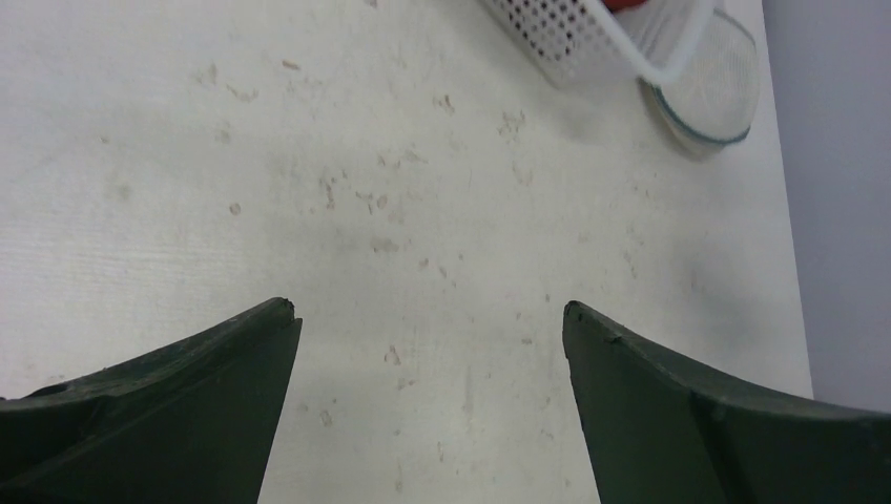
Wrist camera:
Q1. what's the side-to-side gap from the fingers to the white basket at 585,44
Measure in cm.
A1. 11.7 centimeters to the right, roughly.

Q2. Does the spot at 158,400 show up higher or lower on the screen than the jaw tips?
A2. The spot at 158,400 is lower in the image.

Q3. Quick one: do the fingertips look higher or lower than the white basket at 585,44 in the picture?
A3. The fingertips are lower in the picture.

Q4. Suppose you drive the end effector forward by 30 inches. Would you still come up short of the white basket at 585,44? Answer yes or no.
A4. no

